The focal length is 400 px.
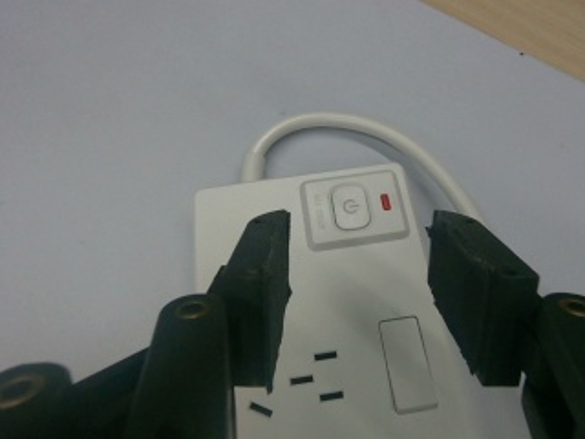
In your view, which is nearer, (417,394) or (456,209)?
(417,394)

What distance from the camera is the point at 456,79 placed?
0.20 metres

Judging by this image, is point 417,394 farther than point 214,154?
No

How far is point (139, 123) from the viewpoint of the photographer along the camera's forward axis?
20.7cm

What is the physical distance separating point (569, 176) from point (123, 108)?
0.22 meters

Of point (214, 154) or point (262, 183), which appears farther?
point (214, 154)

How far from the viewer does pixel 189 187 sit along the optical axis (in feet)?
0.63

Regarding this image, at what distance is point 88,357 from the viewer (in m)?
0.17

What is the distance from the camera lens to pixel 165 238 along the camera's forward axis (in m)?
0.18

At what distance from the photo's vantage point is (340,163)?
0.615 ft

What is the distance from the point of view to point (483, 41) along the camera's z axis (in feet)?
0.69

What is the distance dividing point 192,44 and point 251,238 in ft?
0.58

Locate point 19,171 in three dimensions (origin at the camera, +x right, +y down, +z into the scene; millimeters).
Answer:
(-132, -24, 203)

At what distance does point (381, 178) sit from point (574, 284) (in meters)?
0.10

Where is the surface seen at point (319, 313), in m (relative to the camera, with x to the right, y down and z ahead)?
(0.010, 0.033, 0.138)

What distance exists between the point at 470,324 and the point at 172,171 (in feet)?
0.51

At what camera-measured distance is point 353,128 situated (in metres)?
0.19
